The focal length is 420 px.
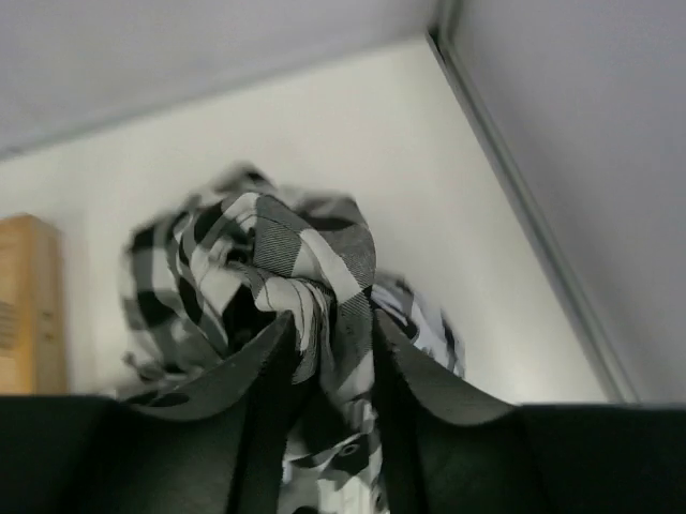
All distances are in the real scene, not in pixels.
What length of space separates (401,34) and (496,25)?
138 millimetres

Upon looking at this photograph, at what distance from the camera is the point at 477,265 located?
1.448 ft

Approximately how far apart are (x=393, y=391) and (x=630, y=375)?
0.43 m

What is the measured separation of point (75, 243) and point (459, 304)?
0.43 m

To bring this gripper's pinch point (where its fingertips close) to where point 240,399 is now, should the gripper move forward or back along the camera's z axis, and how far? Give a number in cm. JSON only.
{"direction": "back", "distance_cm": 7.6}

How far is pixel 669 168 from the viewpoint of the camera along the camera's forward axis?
30.7cm

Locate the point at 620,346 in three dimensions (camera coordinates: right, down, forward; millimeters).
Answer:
(273, 85, 409)

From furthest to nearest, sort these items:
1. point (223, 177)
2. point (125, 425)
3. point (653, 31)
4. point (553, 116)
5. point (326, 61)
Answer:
point (326, 61), point (223, 177), point (553, 116), point (653, 31), point (125, 425)

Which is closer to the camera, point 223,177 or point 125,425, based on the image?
point 125,425

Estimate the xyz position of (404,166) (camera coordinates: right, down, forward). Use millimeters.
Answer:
(71, -108, 482)

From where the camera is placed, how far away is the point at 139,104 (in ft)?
1.78

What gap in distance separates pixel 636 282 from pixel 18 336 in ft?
1.86

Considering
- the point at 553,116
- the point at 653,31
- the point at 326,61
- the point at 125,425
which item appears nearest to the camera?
the point at 125,425

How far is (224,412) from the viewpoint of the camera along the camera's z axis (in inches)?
2.46

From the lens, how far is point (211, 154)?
19.66 inches

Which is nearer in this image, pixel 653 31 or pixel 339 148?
pixel 653 31

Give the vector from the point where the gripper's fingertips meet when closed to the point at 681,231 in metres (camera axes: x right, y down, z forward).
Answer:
(0.259, -0.042, 0.165)

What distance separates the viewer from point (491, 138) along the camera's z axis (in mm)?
491

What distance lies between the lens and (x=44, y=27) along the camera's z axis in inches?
16.49

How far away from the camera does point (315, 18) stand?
50.9cm

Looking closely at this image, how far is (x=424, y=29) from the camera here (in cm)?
55.8

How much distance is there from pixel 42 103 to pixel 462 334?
55.6 centimetres

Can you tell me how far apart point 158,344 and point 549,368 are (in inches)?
14.87

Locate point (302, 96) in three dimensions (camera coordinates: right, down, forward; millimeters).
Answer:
(-50, -204, 520)

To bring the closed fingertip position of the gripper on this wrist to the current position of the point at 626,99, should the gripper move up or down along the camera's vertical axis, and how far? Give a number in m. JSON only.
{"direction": "up", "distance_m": 0.146}

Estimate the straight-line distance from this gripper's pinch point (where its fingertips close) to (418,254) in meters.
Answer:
0.31
